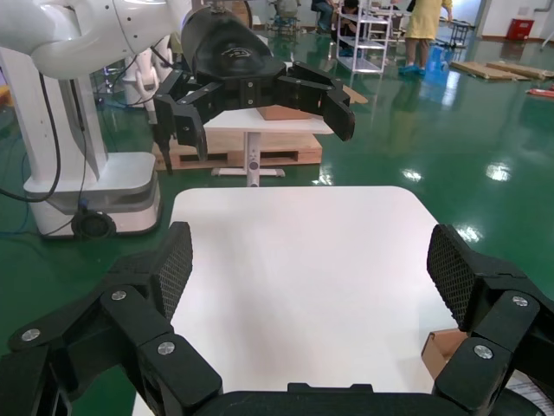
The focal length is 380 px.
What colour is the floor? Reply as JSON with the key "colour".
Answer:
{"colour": "green"}
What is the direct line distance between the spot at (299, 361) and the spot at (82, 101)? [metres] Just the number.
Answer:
1.57
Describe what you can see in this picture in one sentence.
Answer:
A black gripper is held open over a white tabletop in a workshop with a shiny green floor, with a white robot arm and its own black gripper at the upper left and people in the background.
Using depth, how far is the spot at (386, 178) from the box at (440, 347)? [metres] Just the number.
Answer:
2.19
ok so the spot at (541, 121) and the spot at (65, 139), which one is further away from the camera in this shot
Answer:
spot at (541, 121)
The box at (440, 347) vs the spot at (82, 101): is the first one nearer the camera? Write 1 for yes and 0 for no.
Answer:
1
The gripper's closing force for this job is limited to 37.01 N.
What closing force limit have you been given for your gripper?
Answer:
The closing force limit is 37.01 N.
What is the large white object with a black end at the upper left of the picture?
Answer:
It is a robot arm with a black gripper on its end.
